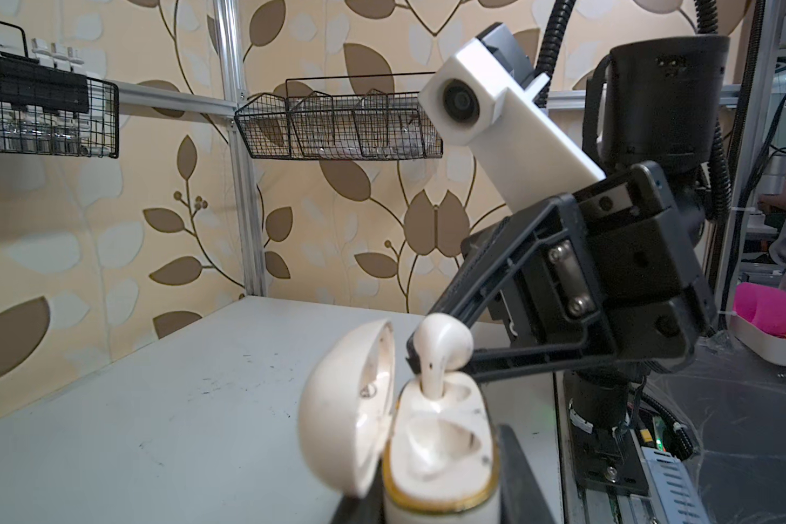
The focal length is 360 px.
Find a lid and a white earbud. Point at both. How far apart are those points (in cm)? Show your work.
Lid: at (345, 406), depth: about 6.4 cm
White earbud: at (442, 340), depth: about 9.7 cm
Offset across the image: about 1.7 cm
Depth offset = 9.7 - 6.4 = 3.3 cm
Distance = sqrt(offset across the image^2 + depth offset^2) = sqrt(1.7^2 + 3.3^2) = 3.7 cm
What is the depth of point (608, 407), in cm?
41.4
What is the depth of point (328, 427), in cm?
6.4
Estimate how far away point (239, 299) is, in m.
0.895
